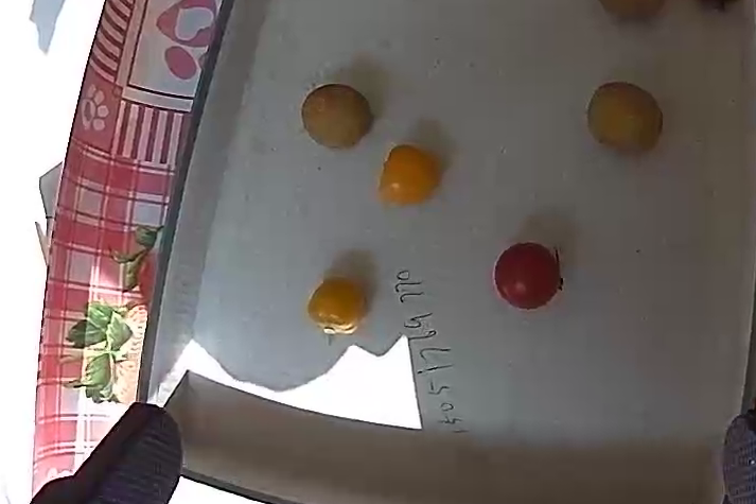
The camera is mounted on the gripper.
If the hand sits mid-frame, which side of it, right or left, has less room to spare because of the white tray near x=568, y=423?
right
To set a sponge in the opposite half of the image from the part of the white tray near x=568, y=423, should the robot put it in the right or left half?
left
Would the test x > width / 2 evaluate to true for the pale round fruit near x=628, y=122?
yes
